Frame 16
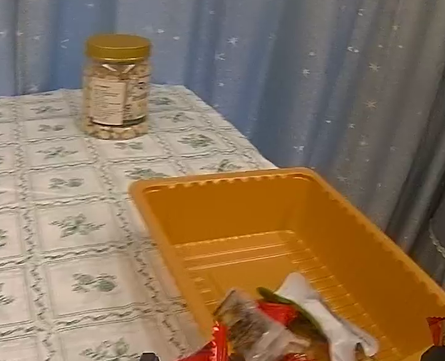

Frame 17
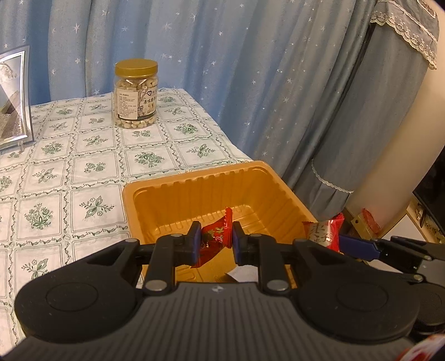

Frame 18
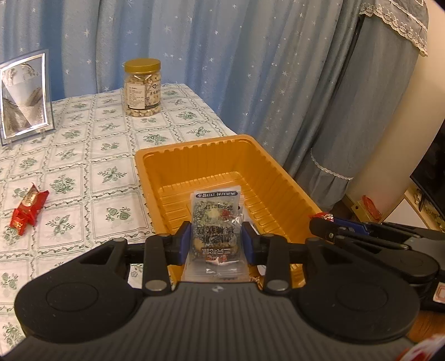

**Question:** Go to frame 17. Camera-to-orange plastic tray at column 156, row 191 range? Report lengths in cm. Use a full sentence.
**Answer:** The orange plastic tray at column 156, row 191 has a depth from the camera of 23.9 cm.

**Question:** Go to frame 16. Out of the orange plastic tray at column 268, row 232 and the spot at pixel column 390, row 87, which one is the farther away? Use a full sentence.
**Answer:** Of the orange plastic tray at column 268, row 232 and the spot at pixel column 390, row 87, the one sitting further away is the spot at pixel column 390, row 87.

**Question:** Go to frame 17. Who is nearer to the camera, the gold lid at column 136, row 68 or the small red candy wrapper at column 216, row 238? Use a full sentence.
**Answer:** Between the gold lid at column 136, row 68 and the small red candy wrapper at column 216, row 238, the one closer to the camera is the small red candy wrapper.

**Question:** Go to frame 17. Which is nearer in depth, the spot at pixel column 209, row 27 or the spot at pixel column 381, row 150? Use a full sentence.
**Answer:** Between the spot at pixel column 209, row 27 and the spot at pixel column 381, row 150, the one more in the foreground is the spot at pixel column 209, row 27.

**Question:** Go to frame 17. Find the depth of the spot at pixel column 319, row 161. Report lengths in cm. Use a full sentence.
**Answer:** The camera depth at the spot at pixel column 319, row 161 is 115.4 cm.

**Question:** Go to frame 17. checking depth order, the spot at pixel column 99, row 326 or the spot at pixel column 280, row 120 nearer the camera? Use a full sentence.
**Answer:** Comparing the spot at pixel column 99, row 326 and the spot at pixel column 280, row 120, the smaller distance from the camera belongs to the spot at pixel column 99, row 326.

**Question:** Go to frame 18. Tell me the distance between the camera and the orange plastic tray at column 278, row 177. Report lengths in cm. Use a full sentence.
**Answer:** The depth of the orange plastic tray at column 278, row 177 is 31.8 cm.

